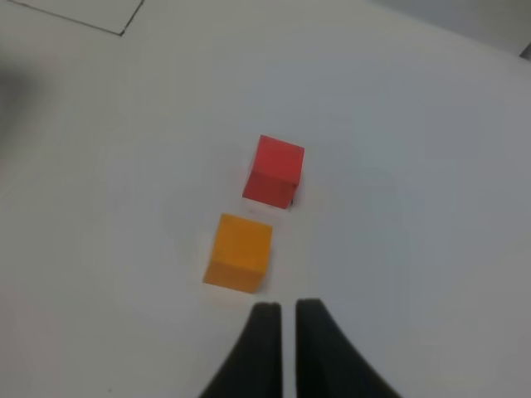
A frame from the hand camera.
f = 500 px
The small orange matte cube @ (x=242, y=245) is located 0.237 m from the end effector's fingertips.
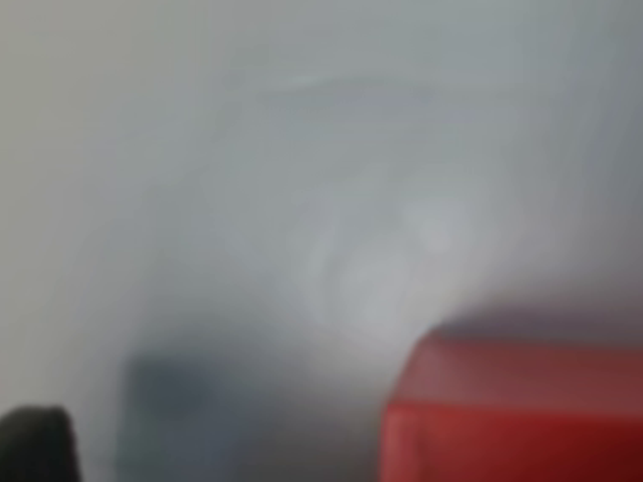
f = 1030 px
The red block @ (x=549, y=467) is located 0.027 m from the end effector's fingertips.
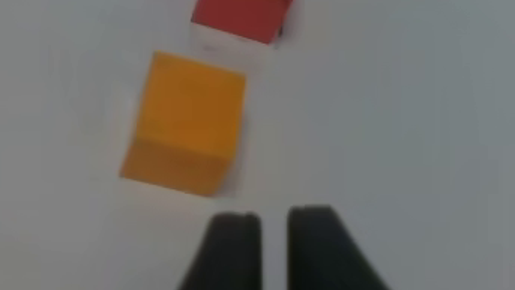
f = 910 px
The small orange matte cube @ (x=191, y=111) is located 0.236 m from the end effector's fingertips.
